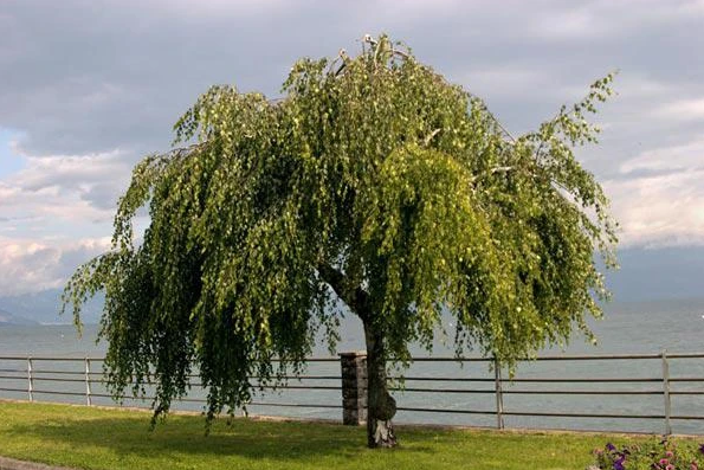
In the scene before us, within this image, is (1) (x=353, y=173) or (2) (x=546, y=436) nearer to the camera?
(1) (x=353, y=173)

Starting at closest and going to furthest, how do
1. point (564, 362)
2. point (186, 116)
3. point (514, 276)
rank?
point (514, 276)
point (186, 116)
point (564, 362)

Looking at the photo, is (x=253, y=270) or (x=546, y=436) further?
(x=546, y=436)

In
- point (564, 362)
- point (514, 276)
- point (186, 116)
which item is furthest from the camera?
point (564, 362)

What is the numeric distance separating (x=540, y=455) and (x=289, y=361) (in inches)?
152

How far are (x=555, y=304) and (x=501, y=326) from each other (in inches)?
93.1

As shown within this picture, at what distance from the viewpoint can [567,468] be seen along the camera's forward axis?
1089 centimetres

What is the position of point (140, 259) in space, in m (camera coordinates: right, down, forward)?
(-3.25, 0.38, 13.12)

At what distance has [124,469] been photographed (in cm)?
1116

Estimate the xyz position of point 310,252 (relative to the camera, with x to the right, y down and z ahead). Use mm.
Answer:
(-547, 234, 11297)

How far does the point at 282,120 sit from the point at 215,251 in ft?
6.49

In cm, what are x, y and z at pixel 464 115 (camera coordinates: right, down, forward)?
(157, -167, 1197)

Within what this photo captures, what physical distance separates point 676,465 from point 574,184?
18.8 ft

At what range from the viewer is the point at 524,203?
11.1m

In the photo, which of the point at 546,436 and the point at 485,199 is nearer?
the point at 485,199

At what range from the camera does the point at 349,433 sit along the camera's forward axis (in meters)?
14.4

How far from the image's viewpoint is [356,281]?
37.4 feet

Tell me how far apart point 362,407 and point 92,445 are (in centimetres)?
477

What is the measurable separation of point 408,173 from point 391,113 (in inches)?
43.7

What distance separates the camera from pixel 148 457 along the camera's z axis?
480 inches

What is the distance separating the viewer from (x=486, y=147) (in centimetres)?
1185

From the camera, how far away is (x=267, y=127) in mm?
11525

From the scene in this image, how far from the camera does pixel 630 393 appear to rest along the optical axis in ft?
48.3
